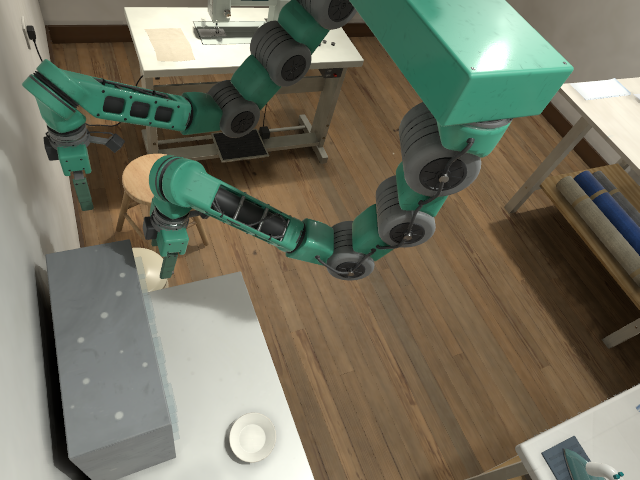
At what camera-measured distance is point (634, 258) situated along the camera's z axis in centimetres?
249.3

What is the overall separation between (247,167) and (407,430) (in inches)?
66.07

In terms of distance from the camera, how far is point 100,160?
8.304ft

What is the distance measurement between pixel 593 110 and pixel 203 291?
2.125m

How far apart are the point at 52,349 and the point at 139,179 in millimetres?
1137

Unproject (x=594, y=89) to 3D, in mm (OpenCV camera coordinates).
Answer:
(1447, -793, 2417)

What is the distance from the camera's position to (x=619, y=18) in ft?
10.344

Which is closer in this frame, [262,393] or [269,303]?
[262,393]

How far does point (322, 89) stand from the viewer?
8.746ft

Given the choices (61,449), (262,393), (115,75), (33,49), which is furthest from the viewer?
(115,75)

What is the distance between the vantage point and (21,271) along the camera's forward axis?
2.709ft

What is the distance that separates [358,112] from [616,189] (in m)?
1.727

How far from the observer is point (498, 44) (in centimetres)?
58.8

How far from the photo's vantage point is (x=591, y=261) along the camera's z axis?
2944mm

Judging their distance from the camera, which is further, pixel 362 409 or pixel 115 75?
pixel 115 75

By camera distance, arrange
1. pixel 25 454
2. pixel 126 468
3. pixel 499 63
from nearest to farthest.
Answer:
pixel 499 63 → pixel 25 454 → pixel 126 468

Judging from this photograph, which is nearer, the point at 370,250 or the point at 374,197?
the point at 370,250

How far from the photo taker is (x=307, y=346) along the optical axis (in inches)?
85.61

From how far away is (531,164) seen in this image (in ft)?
11.143

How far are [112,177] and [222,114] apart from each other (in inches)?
68.15

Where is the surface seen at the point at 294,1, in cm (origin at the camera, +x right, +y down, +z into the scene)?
(-5.4, -50.6, 97.3)

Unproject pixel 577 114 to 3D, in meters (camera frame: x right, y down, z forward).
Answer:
(1.999, -0.974, 3.561)

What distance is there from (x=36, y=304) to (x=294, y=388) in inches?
52.96
